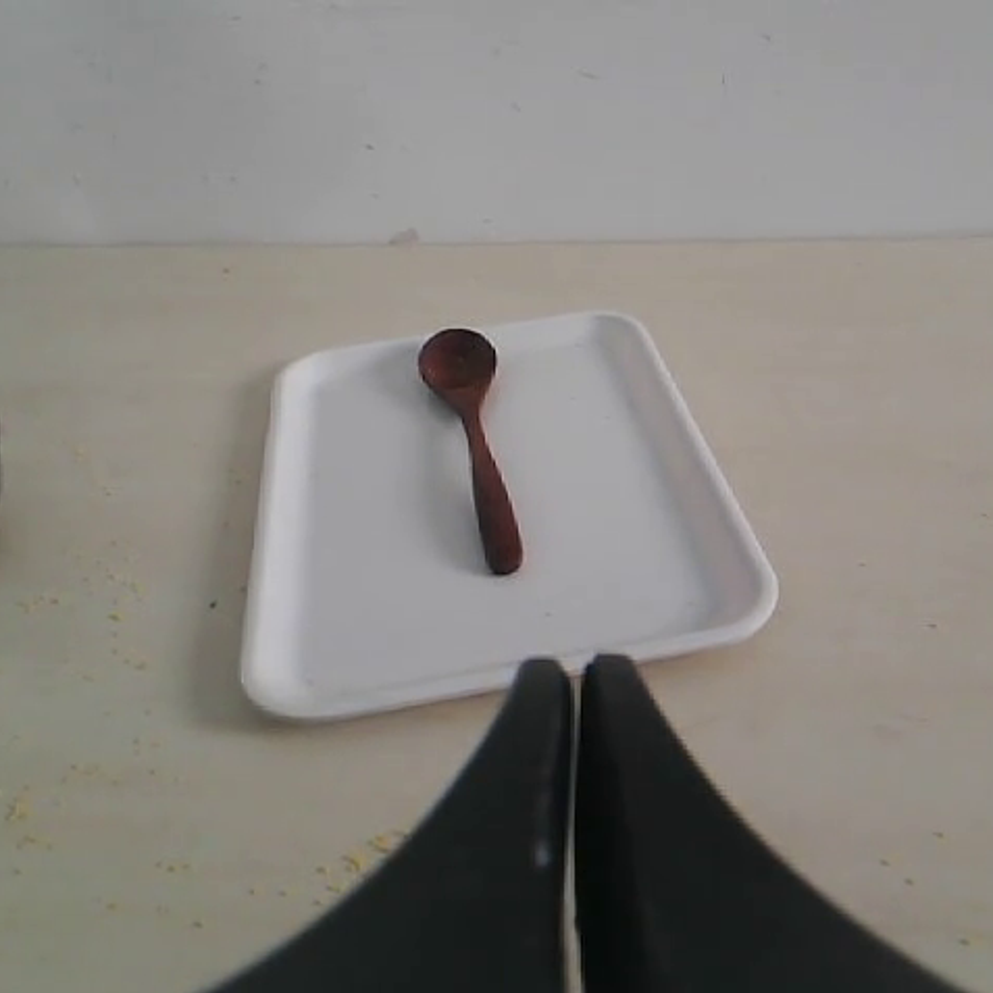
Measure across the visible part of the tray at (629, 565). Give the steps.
True size ~ 19.3 cm
Edge pixels: (255, 547), (719, 470)
Size in the image = sqrt((719 - 255)**2 + (547 - 470)**2) = 470 px
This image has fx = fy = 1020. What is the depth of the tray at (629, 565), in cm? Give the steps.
Distance = focal length * true size / size in the image = 1020 * 19.3 / 470 = 41.9 cm
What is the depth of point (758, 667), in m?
0.357
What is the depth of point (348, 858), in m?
0.305
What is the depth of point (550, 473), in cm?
45.7
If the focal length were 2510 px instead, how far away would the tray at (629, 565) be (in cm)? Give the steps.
Distance = focal length * true size / size in the image = 2510 * 19.3 / 470 = 103.1 cm
